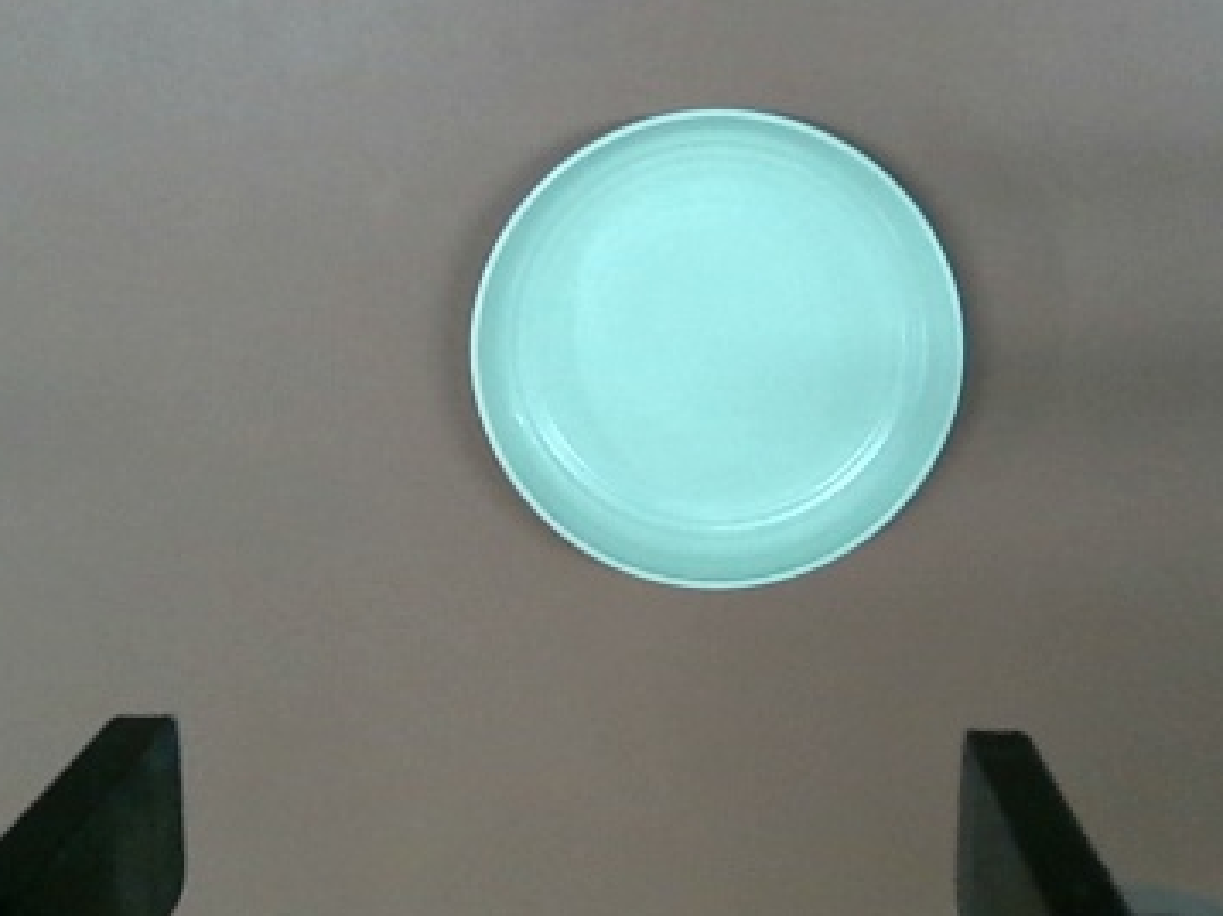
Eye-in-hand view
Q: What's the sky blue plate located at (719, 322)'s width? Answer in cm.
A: roughly 19.8 cm
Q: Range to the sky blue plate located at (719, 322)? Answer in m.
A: roughly 0.556 m
